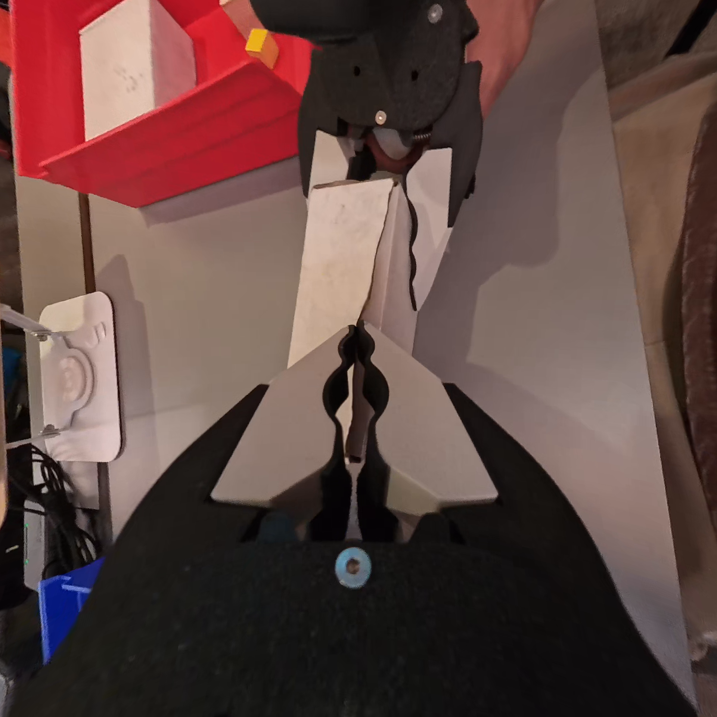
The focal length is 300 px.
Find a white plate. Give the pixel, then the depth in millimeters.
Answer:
(81, 376), 402 millimeters

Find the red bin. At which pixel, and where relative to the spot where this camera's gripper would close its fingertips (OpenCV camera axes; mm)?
(174, 155), offset (-170, -173, 125)

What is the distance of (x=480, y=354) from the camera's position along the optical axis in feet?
0.792

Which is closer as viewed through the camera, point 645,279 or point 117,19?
point 645,279

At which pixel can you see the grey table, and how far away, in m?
[194,272], 0.348 m

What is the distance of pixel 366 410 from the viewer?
0.160 meters

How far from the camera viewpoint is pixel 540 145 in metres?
0.226

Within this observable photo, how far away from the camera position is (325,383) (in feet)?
0.316

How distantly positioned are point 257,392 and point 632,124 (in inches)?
14.22

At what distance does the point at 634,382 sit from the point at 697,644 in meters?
0.238

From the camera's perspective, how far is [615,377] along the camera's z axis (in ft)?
0.690

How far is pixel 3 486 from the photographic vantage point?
0.280m

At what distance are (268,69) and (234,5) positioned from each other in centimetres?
16.7

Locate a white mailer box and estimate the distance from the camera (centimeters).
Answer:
[341, 241], 16.6 centimeters

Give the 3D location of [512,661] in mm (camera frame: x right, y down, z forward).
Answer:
(21, 41, 41)

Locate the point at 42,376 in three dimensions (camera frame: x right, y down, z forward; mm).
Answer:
(-466, 27, 444)

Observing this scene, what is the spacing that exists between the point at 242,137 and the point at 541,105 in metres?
0.241

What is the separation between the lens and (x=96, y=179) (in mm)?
306

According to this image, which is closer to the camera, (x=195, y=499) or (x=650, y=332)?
(x=195, y=499)

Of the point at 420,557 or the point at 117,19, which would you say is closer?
the point at 420,557

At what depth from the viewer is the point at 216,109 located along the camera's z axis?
0.746 feet

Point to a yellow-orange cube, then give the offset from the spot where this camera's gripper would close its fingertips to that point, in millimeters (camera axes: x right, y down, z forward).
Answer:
(262, 46), offset (-91, -282, 133)
